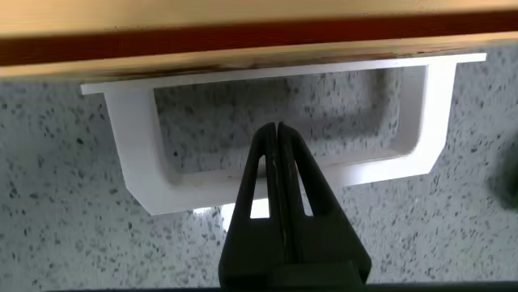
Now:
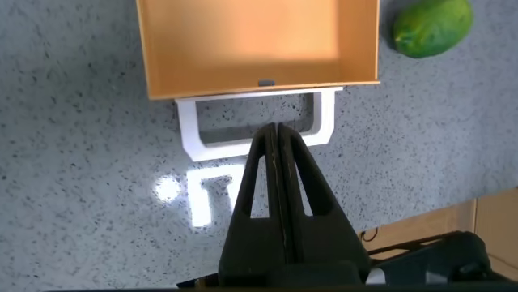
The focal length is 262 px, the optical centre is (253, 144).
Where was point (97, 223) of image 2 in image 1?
out of view
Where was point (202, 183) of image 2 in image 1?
out of view
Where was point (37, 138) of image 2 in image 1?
out of view
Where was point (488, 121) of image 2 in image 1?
out of view
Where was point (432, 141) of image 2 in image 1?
out of view
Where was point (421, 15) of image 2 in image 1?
out of view
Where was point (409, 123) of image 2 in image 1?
out of view
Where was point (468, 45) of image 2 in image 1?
out of view
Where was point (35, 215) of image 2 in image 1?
out of view
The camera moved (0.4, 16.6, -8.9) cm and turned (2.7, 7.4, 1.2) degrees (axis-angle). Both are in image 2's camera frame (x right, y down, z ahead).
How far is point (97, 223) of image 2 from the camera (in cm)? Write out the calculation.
In image 1: out of view, so can't triangulate
Depth by eye: about 23.9 cm
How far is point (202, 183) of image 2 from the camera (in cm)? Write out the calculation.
In image 1: out of view, so can't triangulate
Depth by eye: about 26.3 cm
